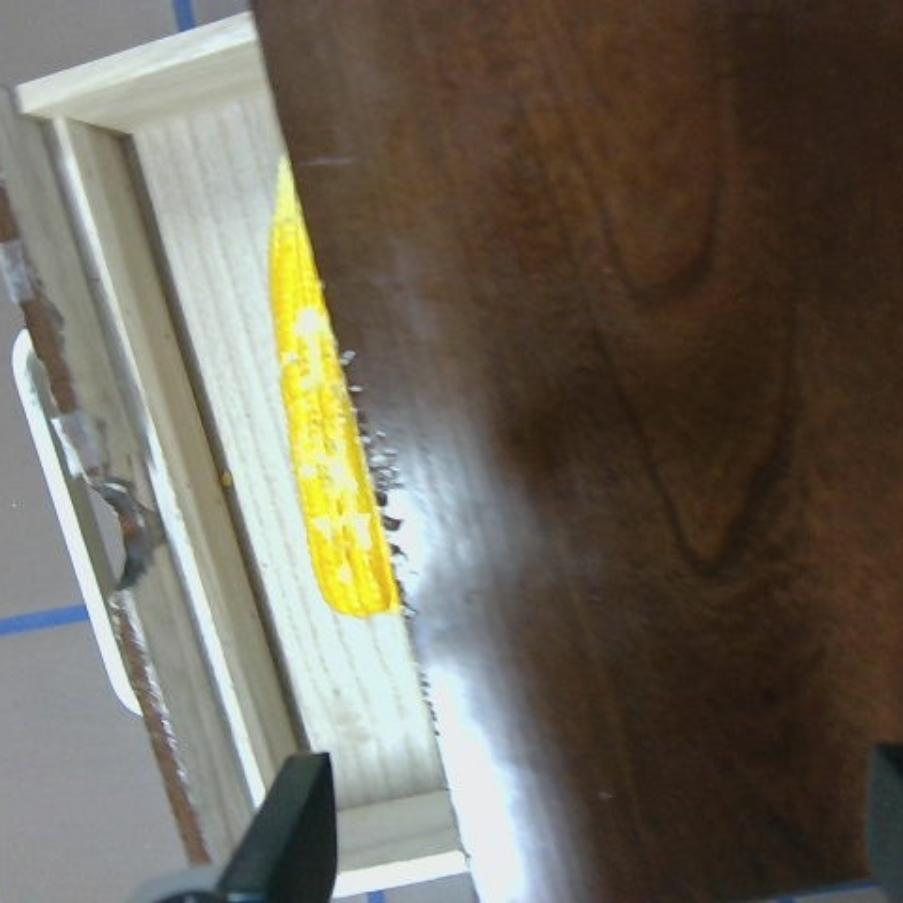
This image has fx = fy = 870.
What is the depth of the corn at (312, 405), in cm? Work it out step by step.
Physical span ≈ 14.5 cm
Opposite edges: (270, 236), (365, 615)
Apparent span = √((365 − 270)² + (615 − 236)²) = 391 px
Depth = focal length × physical span / apparent span = 870 × 14.5 / 391 = 32.3 cm
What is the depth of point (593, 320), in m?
0.273
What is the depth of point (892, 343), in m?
0.271
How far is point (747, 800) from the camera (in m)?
0.292
